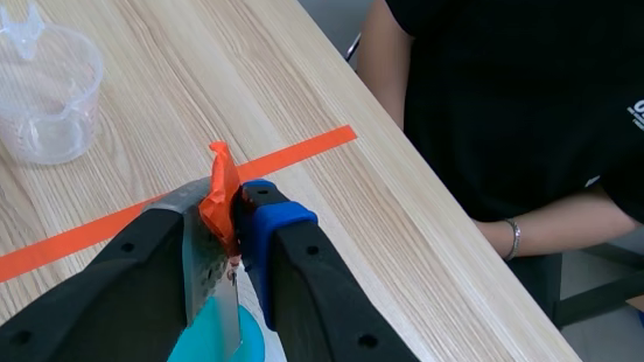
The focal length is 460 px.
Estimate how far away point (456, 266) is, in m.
0.479
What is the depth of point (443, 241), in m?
0.490
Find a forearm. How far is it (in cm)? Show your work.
Pixel: (383, 65)
Edge pixels: (359, 58), (409, 63)
Apparent size = √((409 − 359)² + (63 − 58)²) = 50 px
True size ≈ 7.7 cm
Depth = focal length × true size ÷ apparent size = 460 × 7.7 ÷ 50 = 70.8 cm
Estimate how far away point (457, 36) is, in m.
0.635
